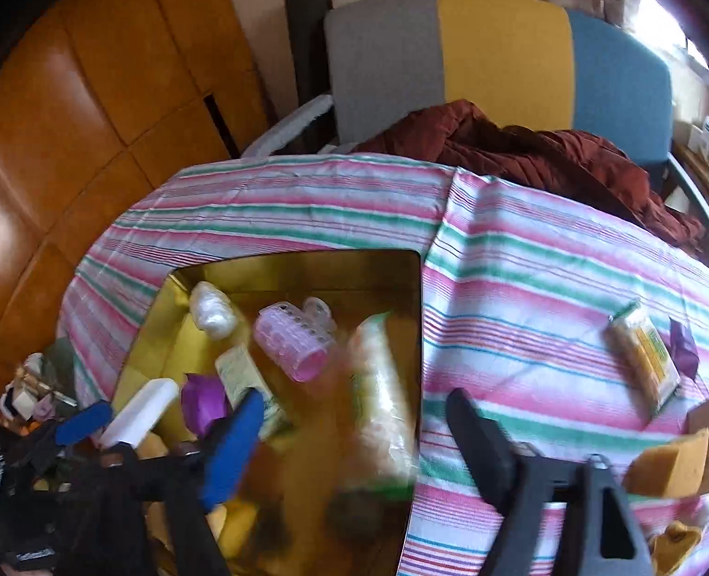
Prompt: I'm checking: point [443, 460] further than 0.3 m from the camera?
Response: no

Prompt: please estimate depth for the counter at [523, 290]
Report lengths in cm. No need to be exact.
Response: roughly 23 cm

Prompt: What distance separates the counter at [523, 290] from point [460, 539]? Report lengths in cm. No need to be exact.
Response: roughly 21 cm

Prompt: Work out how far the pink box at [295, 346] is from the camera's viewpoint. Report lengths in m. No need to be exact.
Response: roughly 0.21 m

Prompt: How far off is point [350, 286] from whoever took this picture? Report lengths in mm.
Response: roughly 259 mm

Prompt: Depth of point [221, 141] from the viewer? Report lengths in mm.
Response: roughly 994 mm

